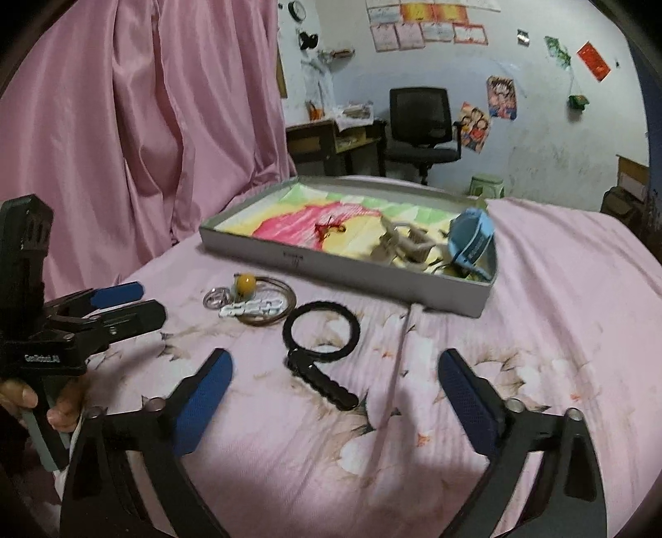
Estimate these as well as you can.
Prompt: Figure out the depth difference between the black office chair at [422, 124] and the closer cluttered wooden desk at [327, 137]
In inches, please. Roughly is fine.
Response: 22

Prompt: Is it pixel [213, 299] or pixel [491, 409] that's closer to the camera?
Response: pixel [491, 409]

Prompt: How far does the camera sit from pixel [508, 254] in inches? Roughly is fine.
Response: 10

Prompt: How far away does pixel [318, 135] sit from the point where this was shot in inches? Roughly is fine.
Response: 38

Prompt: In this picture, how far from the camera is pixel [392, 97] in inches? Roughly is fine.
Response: 59

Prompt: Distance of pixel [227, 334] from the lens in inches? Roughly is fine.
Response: 7

